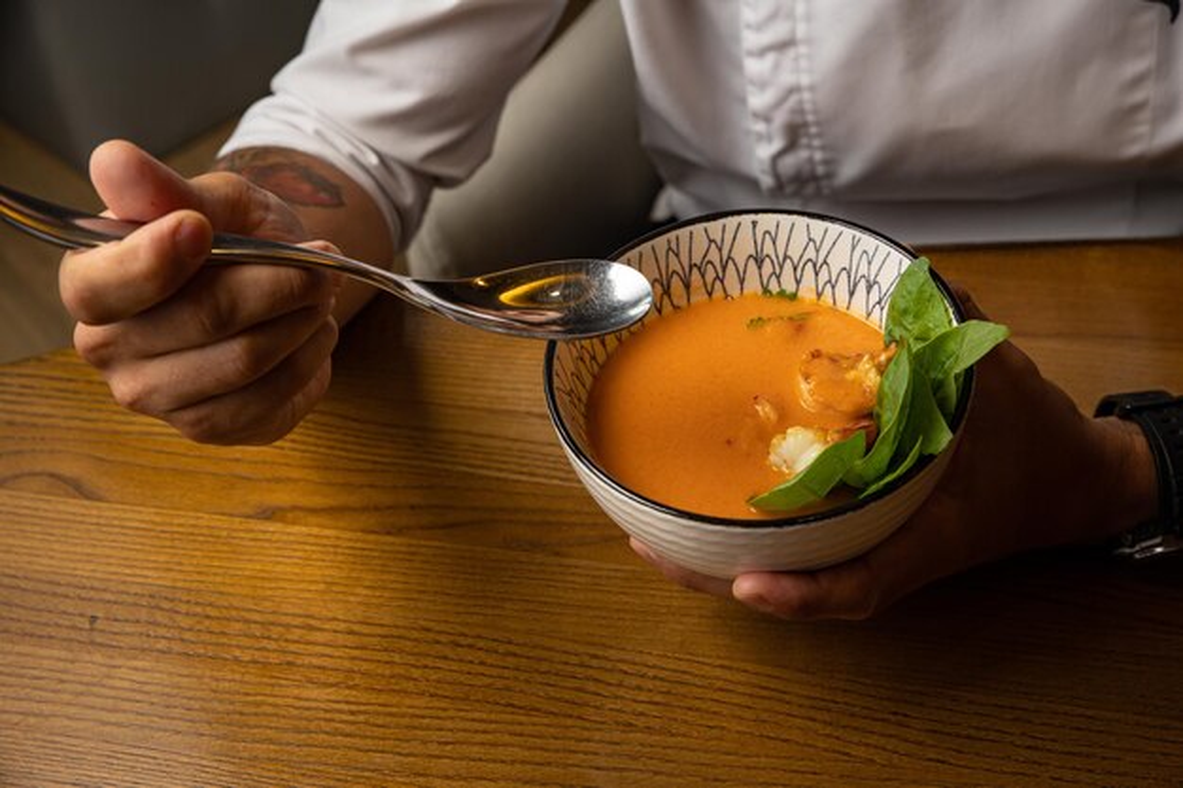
From the viewpoint of this photo, the bowl of soup at (x=749, y=394) is 61.0 centimeters away.
From the viewpoint of this photo, the white ceramic bowl at (x=724, y=276) is 64.9 centimeters away.
From the viewpoint of this photo, the spot at (x=401, y=412) is 71.8 centimeters away.
From the viewpoint of this photo, the spot at (x=437, y=70) is 81.4 centimeters away.
From the viewpoint of this photo, the spot at (x=112, y=163) is 58.4 centimeters away.
From the viewpoint of this photo, the spot at (x=350, y=308) is 75.1 centimeters away.
Taking depth into account, the white ceramic bowl at (x=724, y=276) and the bowl of soup at (x=749, y=394) are 5.9 centimeters apart.
